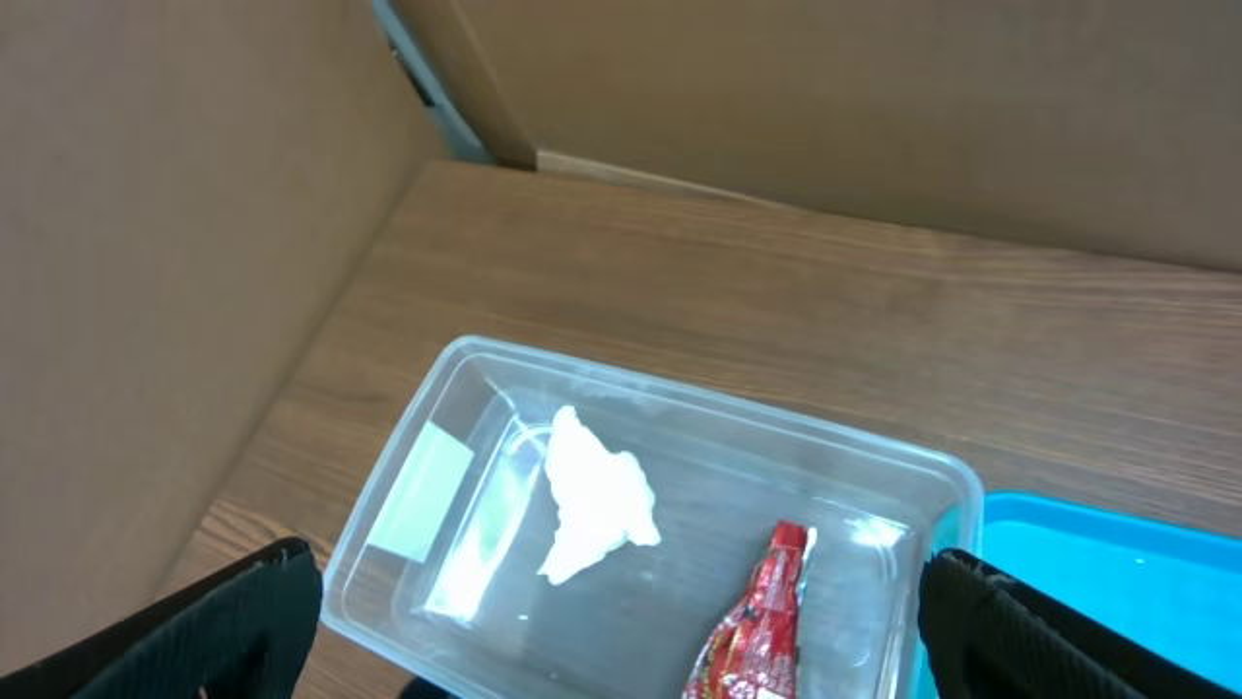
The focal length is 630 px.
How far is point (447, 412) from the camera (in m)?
0.417
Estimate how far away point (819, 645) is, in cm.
36.9
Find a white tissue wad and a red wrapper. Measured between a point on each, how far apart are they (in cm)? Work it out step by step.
White tissue wad: at (602, 492), depth: about 39.3 cm
Red wrapper: at (748, 657), depth: about 34.8 cm
Difference in the image plane: about 11.6 cm
Depth difference = 39.3 - 34.8 = 4.5 cm
Total distance = sqrt(difference in the image plane^2 + depth difference^2) = sqrt(11.6^2 + 4.5^2) = 12.4 cm
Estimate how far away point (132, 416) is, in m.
0.463
